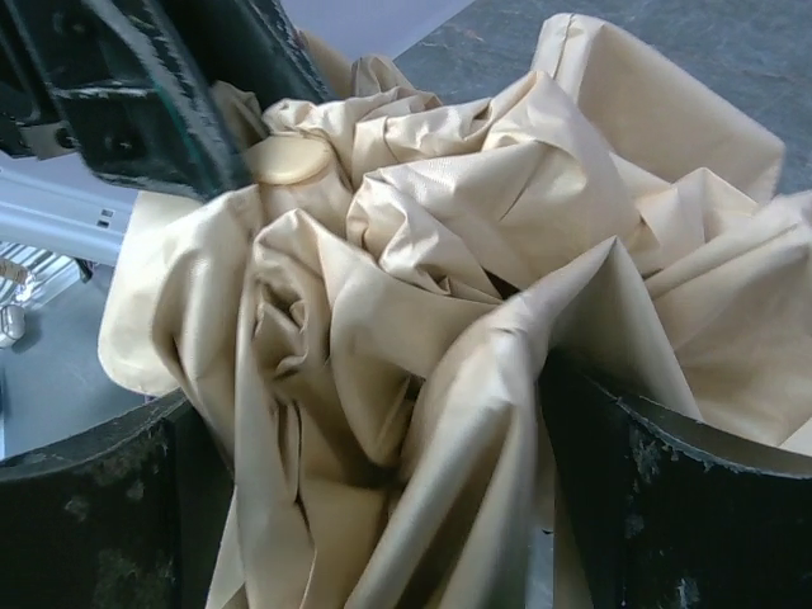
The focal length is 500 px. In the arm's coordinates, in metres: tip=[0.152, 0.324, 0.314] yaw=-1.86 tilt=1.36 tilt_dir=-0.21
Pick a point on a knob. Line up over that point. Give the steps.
Knob: at (291, 159)
Going straight down, the gripper lands at: (529, 480)
Error right in the image ~ 0.001 m
Error up in the image ~ 0.024 m
Image right, in the arm's axes = (cos(yaw), sin(yaw)) = (cos(-1.86), sin(-1.86)) = (-0.285, -0.958)
Image up, in the arm's axes = (-sin(yaw), cos(yaw)) = (0.958, -0.285)
Move = error right * image right + error up * image up = 0.001 * (-0.285, -0.958) + 0.024 * (0.958, -0.285) = (0.023, -0.008) m
Goal = tip + move = (0.152, 0.324) + (0.023, -0.008) = (0.175, 0.316) m
Distance to move = sqrt(0.023**2 + (-0.008)**2) = 0.024 m
Lined up before the move (within 0.02 m)? 0.024 >= 0.02, so no
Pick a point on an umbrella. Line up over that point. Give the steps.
Umbrella: at (506, 215)
Going straight down, the gripper lands at: (529, 480)
Error right in the image ~ 0.042 m (measured in the arm's xy plane; from this camera angle, the point appears left of the landing spot)
Error up in the image ~ 0.016 m
Image right, in the arm's axes = (cos(yaw), sin(yaw)) = (cos(-1.86), sin(-1.86)) = (-0.285, -0.958)
Image up, in the arm's axes = (-sin(yaw), cos(yaw)) = (0.958, -0.285)
Move = error right * image right + error up * image up = 0.042 * (-0.285, -0.958) + 0.016 * (0.958, -0.285) = (0.003, -0.045) m
Goal = tip + move = (0.152, 0.324) + (0.003, -0.045) = (0.155, 0.279) m
Distance to move = sqrt(0.003**2 + (-0.045)**2) = 0.045 m
Lined up before the move (within 0.02 m)? 0.045 >= 0.02, so no
